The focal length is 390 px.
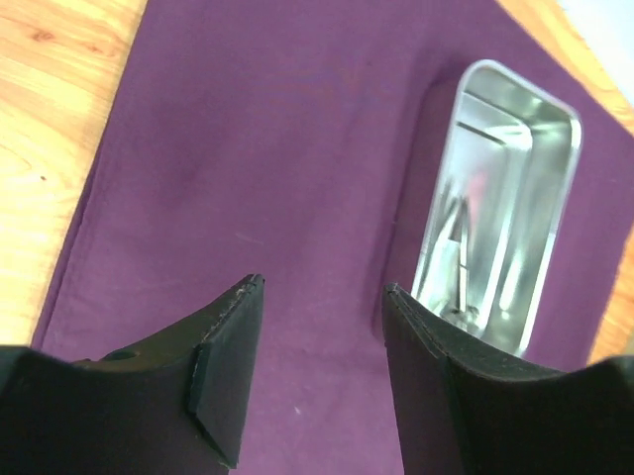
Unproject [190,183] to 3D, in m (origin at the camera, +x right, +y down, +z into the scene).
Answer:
(-0.079, -0.034, 0.230)

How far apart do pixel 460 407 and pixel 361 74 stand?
25.6cm

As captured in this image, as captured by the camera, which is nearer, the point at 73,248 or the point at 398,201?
the point at 73,248

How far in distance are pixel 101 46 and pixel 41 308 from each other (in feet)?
0.466

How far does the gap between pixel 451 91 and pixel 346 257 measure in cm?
14.5

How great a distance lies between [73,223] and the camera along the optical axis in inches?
8.06

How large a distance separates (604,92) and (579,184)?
107mm

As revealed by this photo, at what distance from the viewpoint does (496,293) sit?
376mm

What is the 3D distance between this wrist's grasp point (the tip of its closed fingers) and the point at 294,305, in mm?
133

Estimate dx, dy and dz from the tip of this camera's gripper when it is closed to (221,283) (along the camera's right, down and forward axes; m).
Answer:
(-0.065, 0.009, 0.100)

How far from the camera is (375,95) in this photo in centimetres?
28.3

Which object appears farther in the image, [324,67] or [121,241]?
[324,67]

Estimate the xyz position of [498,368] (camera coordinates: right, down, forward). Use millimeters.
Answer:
(32, 23, 69)

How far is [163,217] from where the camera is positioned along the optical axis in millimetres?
226

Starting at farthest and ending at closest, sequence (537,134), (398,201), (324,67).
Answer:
(537,134), (398,201), (324,67)

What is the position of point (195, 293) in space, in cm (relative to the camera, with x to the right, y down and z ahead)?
(-8.0, 3.3, 24.2)

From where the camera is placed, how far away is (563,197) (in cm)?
35.1

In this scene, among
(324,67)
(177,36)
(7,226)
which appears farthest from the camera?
(324,67)

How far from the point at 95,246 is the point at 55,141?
5.8 cm

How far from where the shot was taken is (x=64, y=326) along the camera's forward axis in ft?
0.688

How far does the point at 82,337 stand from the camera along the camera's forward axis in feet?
0.704

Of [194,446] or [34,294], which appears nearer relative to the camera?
[194,446]

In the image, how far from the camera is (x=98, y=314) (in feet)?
0.712

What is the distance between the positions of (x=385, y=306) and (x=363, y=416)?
23.0 cm

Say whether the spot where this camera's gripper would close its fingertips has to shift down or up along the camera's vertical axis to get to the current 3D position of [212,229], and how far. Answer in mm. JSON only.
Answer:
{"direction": "up", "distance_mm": 26}

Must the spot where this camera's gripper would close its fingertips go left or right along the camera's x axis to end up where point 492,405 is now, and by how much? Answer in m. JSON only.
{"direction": "right", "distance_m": 0.024}

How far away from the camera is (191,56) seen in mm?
219
